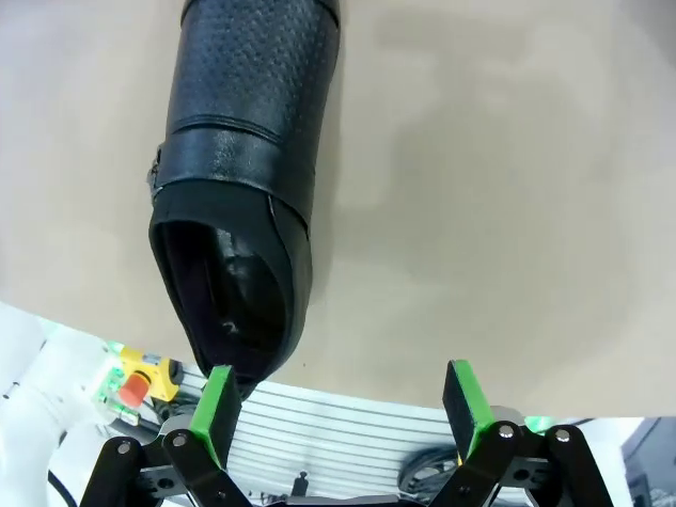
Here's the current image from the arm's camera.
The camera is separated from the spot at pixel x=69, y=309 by 12.8 inches.
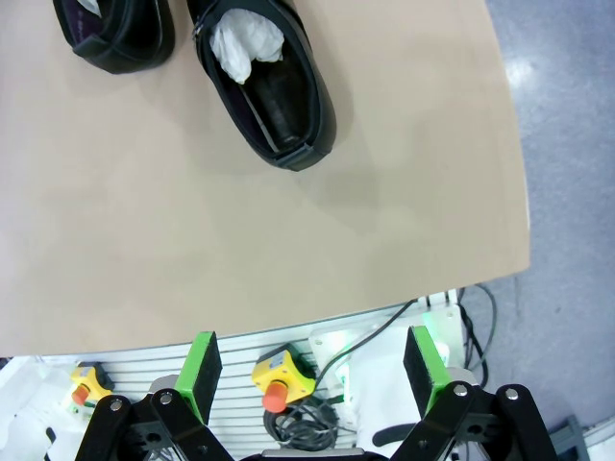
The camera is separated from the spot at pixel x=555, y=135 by 39.7 inches.
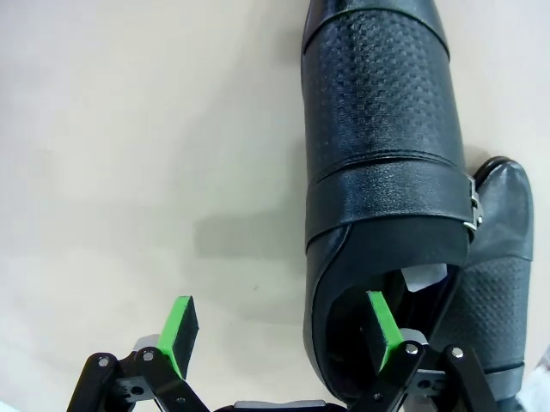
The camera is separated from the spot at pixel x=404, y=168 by 4.3 inches.
